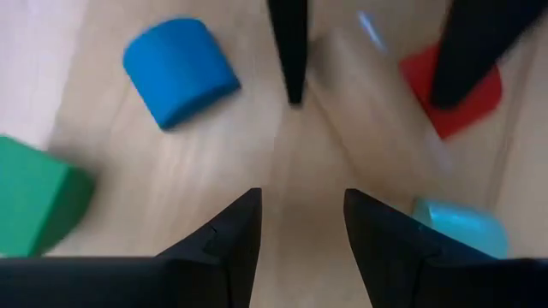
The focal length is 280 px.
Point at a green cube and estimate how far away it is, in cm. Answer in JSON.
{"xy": [46, 187], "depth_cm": 9.5}
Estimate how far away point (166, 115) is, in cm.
10.1
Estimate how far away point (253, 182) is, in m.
0.116
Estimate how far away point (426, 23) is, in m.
0.117
